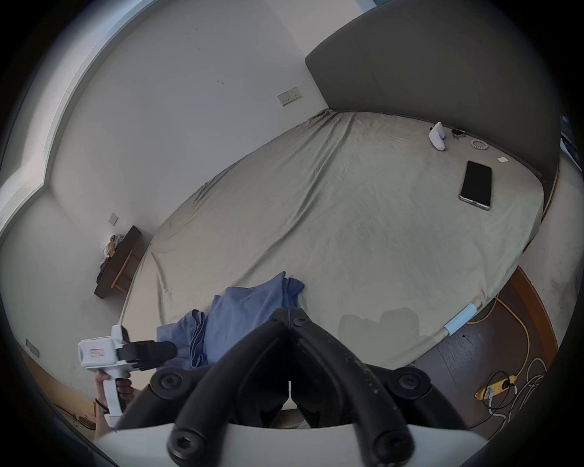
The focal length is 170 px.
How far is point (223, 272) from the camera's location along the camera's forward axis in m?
0.428

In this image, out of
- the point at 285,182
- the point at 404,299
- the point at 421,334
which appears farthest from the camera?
the point at 285,182

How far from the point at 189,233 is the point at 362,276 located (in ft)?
2.697

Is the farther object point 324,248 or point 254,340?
point 324,248

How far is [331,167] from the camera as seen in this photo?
1.695ft

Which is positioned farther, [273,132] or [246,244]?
[273,132]

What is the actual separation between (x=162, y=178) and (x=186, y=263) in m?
1.187

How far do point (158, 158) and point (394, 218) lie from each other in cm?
170.5

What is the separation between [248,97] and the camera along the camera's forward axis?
1.033 m

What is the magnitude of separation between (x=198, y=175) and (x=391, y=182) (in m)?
1.484

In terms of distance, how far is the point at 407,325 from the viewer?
0.172 metres

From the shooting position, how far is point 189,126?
1.049 metres

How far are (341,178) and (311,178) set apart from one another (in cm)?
10.7

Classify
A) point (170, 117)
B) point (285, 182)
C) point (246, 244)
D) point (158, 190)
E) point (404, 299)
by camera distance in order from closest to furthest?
1. point (404, 299)
2. point (246, 244)
3. point (285, 182)
4. point (170, 117)
5. point (158, 190)

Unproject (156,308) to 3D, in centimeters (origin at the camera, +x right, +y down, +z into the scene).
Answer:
(-51.8, 28.3, 48.5)

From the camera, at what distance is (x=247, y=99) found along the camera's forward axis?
3.417ft

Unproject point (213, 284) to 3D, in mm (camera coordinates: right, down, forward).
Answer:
(-210, 134, 415)

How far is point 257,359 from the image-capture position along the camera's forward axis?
5.7 cm

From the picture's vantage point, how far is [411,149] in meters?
0.386

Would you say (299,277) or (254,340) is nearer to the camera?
(254,340)

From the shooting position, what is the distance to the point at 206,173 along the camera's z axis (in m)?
1.325

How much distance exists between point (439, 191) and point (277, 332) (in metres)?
0.384

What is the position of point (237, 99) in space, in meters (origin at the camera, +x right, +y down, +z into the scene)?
(-0.419, -1.032, 1.024)
